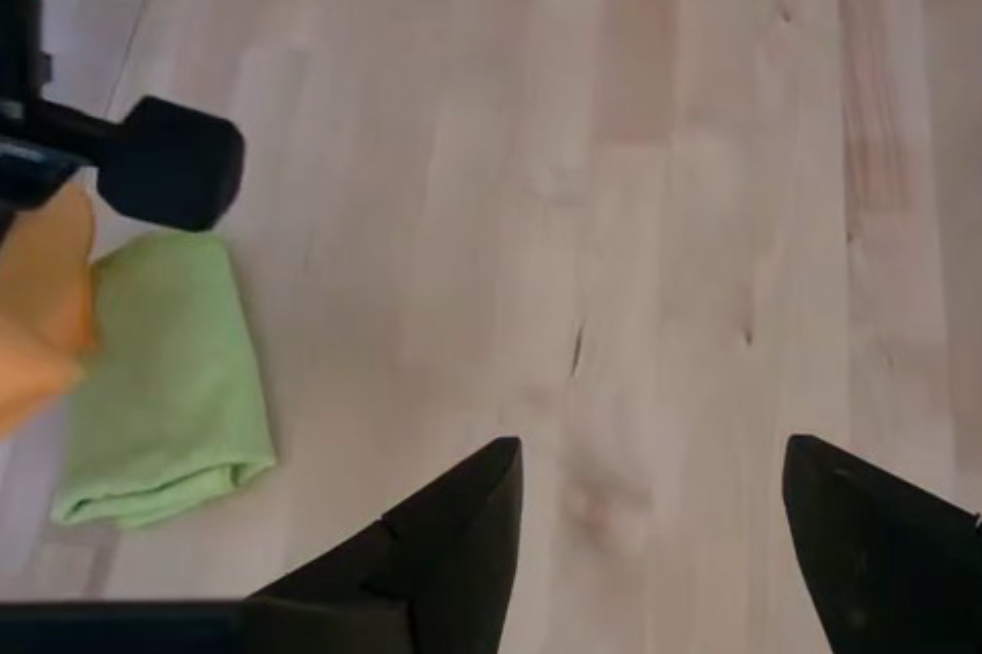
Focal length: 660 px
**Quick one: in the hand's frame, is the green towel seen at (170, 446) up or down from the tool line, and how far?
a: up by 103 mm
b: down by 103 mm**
b: down by 103 mm

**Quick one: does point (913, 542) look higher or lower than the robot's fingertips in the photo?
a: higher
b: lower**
b: lower

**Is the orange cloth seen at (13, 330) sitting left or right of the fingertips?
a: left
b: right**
a: left

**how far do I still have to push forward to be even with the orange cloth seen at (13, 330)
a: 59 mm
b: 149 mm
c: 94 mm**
b: 149 mm

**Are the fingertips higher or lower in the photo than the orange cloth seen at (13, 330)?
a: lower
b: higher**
a: lower

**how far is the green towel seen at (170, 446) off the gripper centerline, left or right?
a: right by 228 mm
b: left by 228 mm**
b: left by 228 mm

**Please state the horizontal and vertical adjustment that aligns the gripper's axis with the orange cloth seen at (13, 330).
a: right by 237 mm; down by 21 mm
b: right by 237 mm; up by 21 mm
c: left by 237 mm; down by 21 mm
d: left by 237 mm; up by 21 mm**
c: left by 237 mm; down by 21 mm

